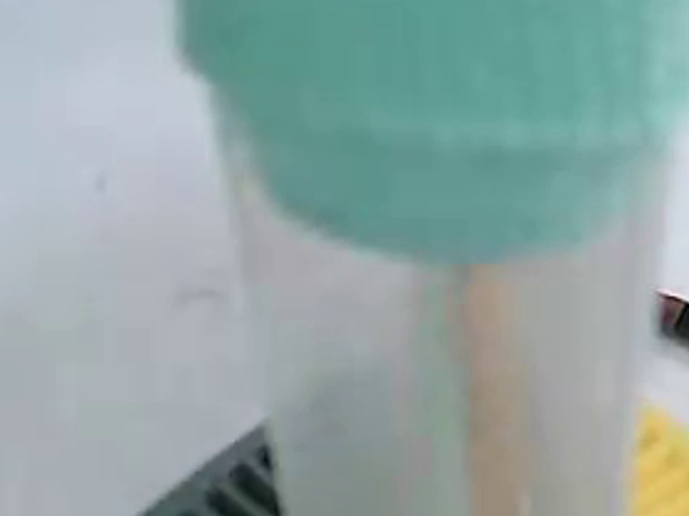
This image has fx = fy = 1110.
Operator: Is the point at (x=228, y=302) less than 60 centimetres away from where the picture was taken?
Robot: Yes.
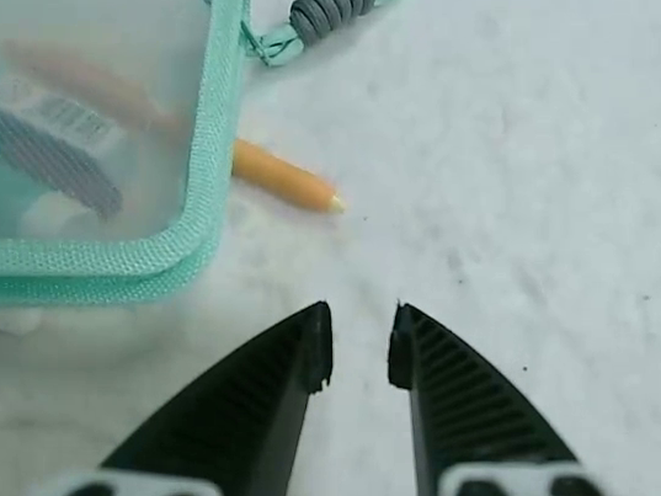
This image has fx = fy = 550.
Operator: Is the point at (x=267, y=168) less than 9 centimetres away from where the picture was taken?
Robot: No.
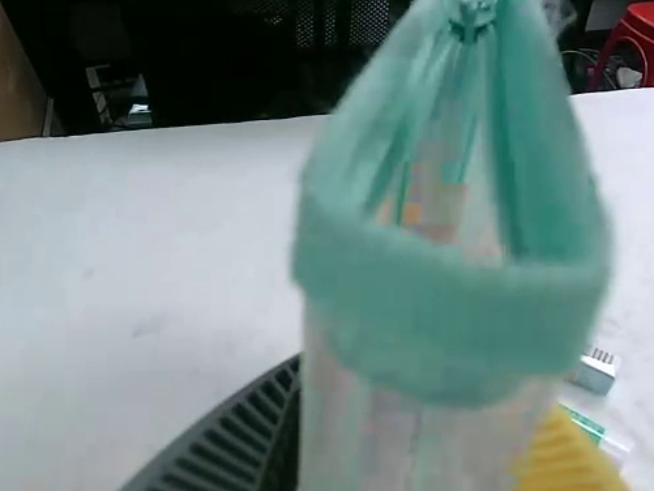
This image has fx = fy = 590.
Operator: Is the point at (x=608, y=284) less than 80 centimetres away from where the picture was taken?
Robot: Yes.
